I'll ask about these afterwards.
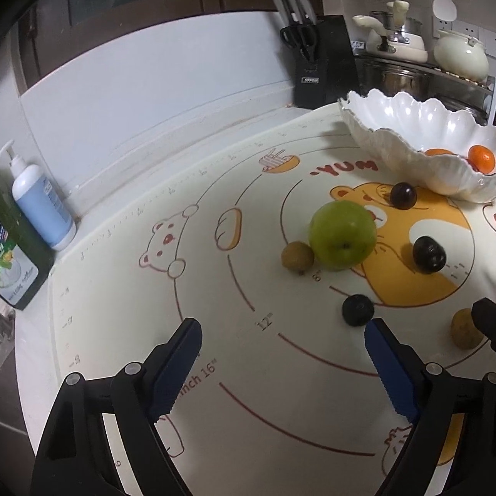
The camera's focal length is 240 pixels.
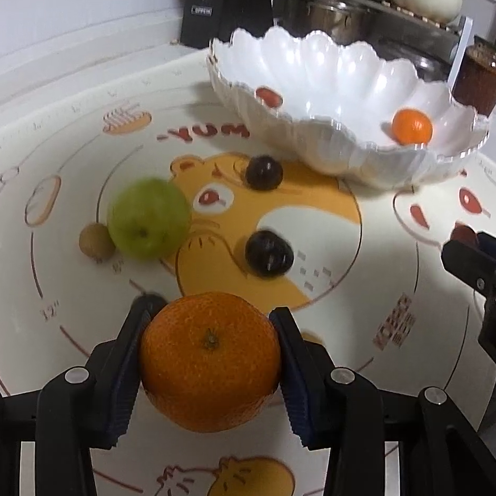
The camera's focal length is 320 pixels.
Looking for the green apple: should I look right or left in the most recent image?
Left.
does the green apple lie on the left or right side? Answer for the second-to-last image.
Right.
